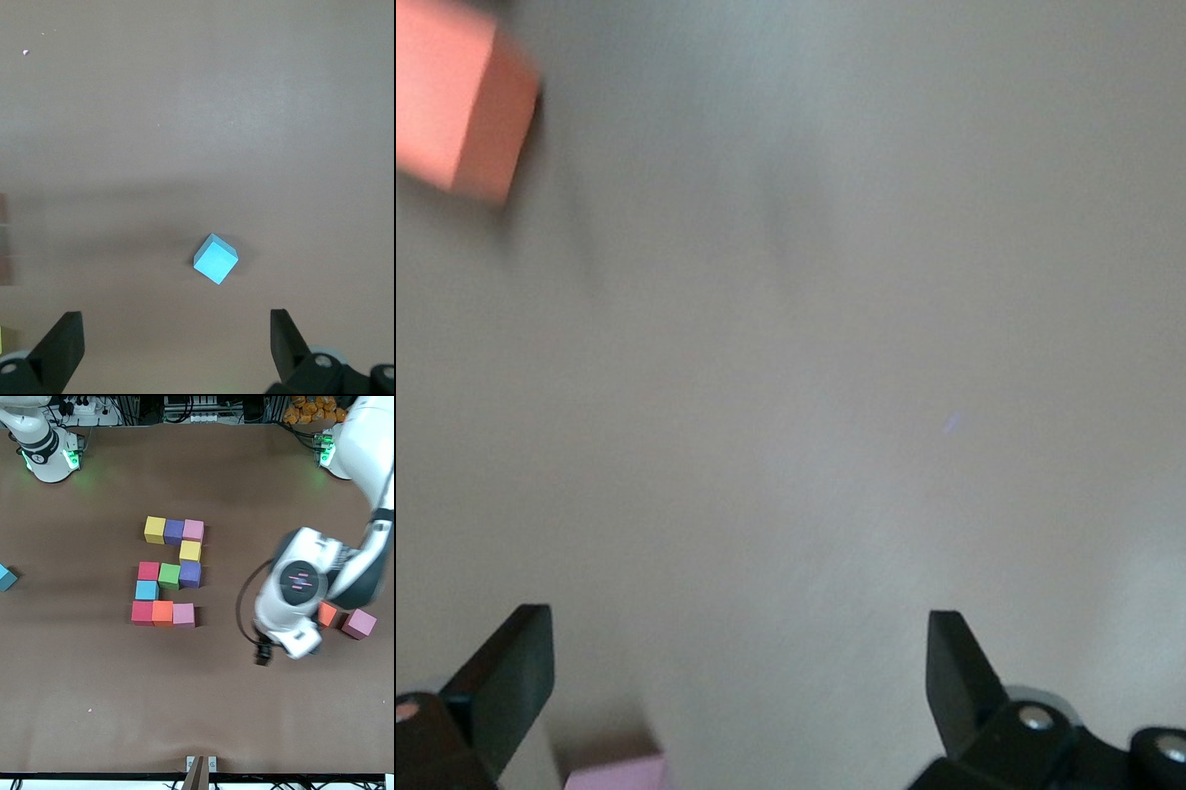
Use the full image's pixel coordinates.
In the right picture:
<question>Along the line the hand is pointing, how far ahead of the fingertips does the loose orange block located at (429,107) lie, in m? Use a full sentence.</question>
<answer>Along where the gripper points, the separation between its tips and the loose orange block located at (429,107) is 0.115m.</answer>
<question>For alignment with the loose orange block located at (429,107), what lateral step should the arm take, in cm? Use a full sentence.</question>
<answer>Laterally, the loose orange block located at (429,107) lies away from the gripper tips by 13.6cm to the left.</answer>
